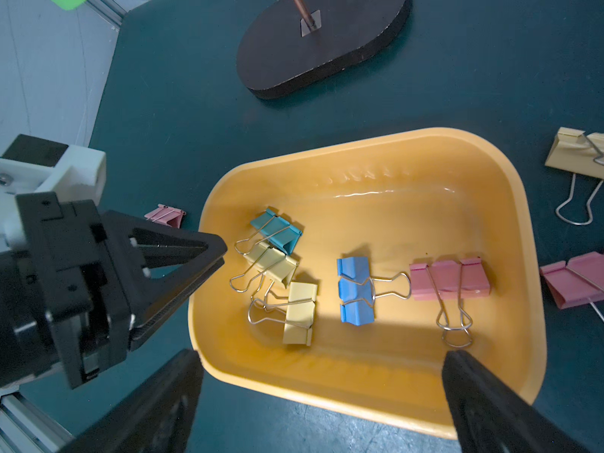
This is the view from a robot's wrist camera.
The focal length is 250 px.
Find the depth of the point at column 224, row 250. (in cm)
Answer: ~19.1 centimeters
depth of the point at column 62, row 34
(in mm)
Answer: ~506 millimeters
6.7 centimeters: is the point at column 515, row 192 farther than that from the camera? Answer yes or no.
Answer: yes
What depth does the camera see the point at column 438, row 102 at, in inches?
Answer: ~9.2 inches
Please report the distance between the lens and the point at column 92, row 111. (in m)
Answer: ~0.558 meters
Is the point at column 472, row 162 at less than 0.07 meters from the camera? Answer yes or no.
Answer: no
